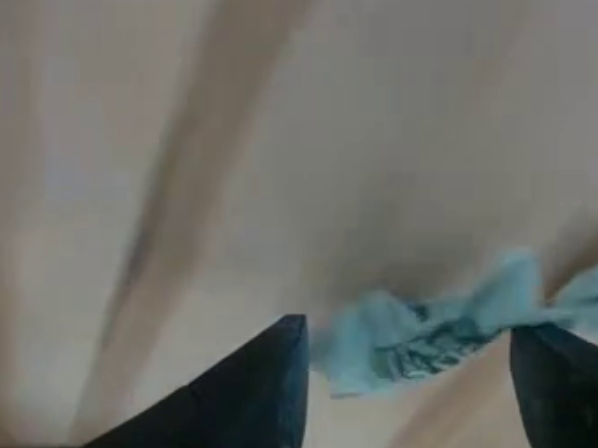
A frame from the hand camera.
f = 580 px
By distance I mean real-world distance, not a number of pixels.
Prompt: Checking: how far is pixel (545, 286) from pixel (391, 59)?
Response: 5.9 cm

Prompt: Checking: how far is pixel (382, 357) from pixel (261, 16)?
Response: 7.2 cm

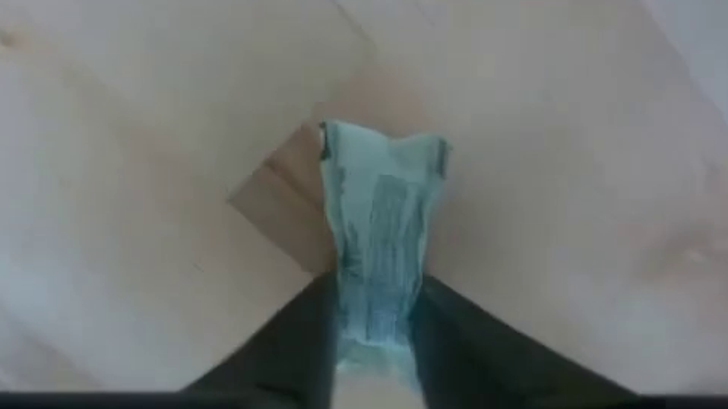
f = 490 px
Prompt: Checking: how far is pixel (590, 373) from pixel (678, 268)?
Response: 6.5 cm

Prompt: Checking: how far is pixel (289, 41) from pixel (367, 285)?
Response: 5.0 cm

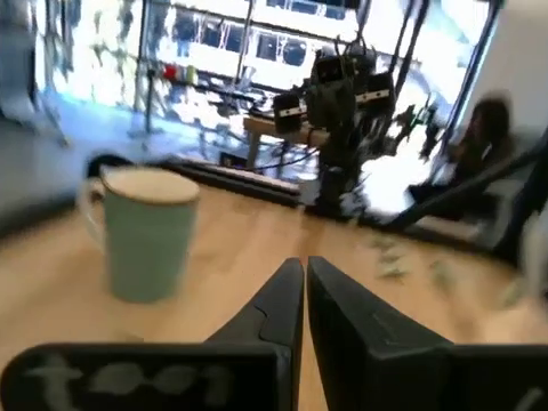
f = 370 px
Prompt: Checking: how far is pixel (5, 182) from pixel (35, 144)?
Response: 104.5 cm

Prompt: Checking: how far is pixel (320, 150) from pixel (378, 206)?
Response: 20.2 cm

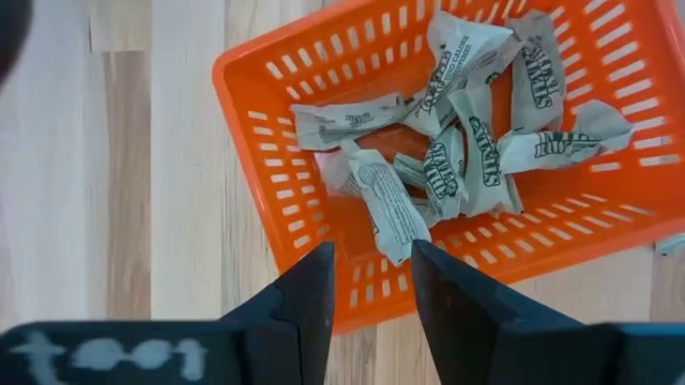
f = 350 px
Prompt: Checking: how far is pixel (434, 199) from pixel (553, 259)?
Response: 5.0 cm

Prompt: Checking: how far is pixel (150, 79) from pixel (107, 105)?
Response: 3.0 cm

